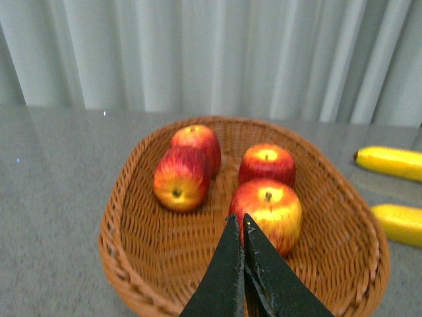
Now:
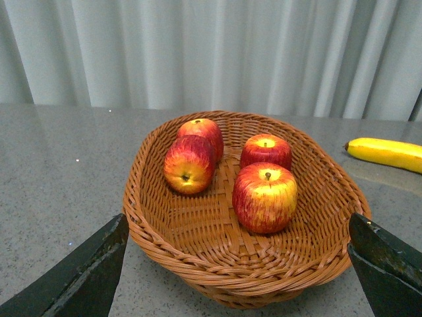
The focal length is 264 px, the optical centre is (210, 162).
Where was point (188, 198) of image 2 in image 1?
[181, 215]
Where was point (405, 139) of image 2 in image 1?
[416, 146]
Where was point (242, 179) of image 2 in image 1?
[239, 200]
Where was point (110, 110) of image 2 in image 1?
[104, 113]
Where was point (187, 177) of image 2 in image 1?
[178, 193]
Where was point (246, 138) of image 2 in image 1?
[247, 146]
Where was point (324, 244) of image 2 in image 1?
[332, 276]
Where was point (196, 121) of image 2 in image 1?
[191, 130]
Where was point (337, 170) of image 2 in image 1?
[347, 189]
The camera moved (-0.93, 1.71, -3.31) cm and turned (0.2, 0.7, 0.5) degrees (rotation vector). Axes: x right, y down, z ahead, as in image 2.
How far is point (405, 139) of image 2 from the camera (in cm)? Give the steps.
Match in image 1: (416, 146)
Lens distortion: small
With the camera's turn undone = (416, 146) rotated by (-0.2, -0.7, -0.5) degrees = (411, 145)
Shift in x = 411 - 405 = 6 px, too small to triangulate
Depth: about 55.7 cm
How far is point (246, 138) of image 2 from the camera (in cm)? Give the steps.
Match in image 1: (247, 146)
Lens distortion: small
With the camera's turn undone = (247, 146) rotated by (-0.2, -0.7, -0.5) degrees = (244, 147)
Shift in y = 147 - 138 = 9 px, too small to triangulate
Depth: about 45.1 cm
